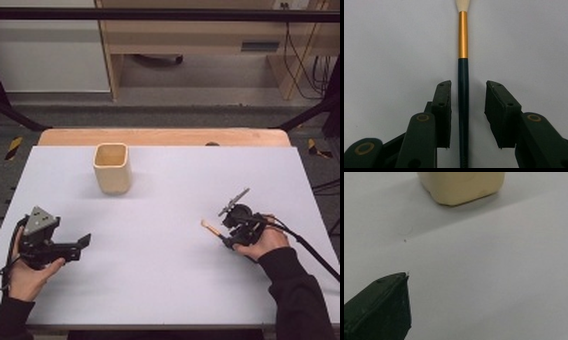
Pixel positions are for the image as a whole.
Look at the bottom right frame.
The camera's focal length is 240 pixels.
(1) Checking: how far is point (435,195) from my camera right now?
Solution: Close to 24.6 centimetres.
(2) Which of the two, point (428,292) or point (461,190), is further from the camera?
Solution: Point (461,190) is more distant.
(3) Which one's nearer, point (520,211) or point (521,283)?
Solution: Point (521,283), it seems.
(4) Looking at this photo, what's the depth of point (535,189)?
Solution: Roughly 27.2 centimetres from the viewpoint.
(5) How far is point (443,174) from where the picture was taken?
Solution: The camera is 22.3 centimetres from point (443,174).
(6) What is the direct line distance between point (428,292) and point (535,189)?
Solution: Best guess: 17.6 centimetres.
